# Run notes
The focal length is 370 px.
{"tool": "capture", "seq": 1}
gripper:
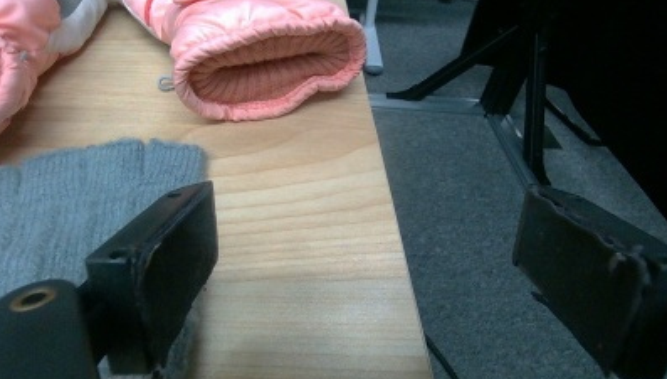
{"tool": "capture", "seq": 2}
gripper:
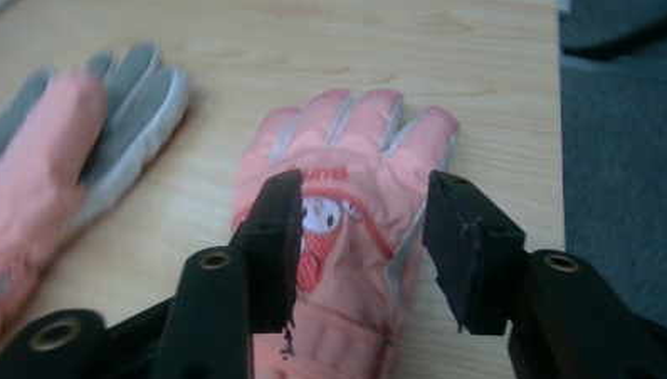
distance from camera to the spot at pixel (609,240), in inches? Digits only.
32.0
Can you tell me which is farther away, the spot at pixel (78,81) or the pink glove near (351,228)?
spot at pixel (78,81)
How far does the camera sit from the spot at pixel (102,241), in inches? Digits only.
8.0
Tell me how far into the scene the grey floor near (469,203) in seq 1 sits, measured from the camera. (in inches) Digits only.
39.5
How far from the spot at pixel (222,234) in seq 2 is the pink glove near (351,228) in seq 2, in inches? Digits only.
3.4
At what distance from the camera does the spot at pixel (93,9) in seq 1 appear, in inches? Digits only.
8.7
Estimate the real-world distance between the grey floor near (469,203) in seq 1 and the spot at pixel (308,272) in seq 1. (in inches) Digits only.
37.4
